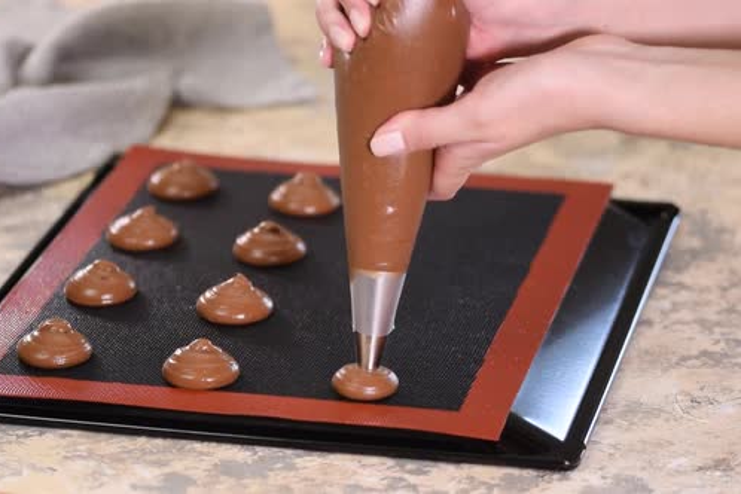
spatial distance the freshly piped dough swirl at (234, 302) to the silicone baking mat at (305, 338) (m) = 0.05
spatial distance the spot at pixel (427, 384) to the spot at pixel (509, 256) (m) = 0.19
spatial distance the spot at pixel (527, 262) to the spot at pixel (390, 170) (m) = 0.26
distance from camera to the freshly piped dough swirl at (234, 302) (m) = 1.32
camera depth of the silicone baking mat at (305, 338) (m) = 1.31
